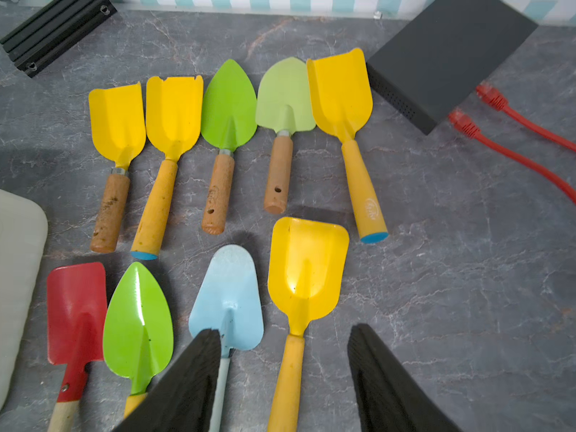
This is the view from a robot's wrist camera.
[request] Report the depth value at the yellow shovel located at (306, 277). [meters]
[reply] 0.237 m
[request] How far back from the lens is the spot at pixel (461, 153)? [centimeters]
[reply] 26.1 cm
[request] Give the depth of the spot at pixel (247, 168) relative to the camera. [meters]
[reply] 0.280 m
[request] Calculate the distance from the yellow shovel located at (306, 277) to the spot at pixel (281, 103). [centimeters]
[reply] 18.9 cm
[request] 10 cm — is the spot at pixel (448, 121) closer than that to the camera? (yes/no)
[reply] no
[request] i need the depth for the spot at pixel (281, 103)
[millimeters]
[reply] 287 mm
